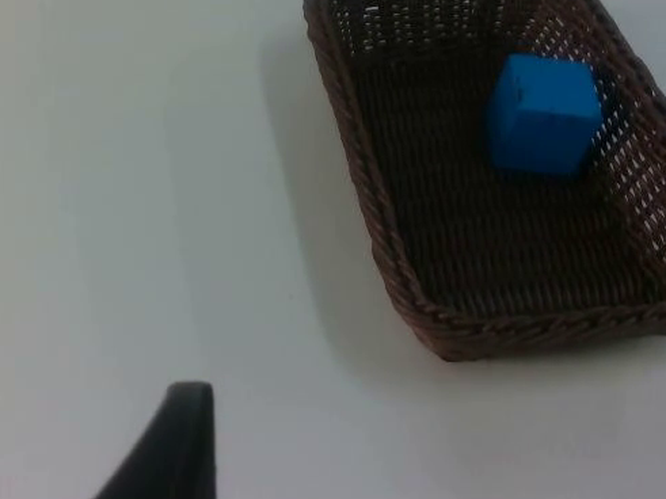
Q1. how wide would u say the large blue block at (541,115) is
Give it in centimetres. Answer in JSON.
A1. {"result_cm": 7.3}

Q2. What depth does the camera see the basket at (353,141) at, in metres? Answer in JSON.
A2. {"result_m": 0.458}

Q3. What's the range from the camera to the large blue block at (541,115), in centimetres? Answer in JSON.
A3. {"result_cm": 48.4}

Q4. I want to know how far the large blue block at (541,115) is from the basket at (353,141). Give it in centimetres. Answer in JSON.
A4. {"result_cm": 11.6}

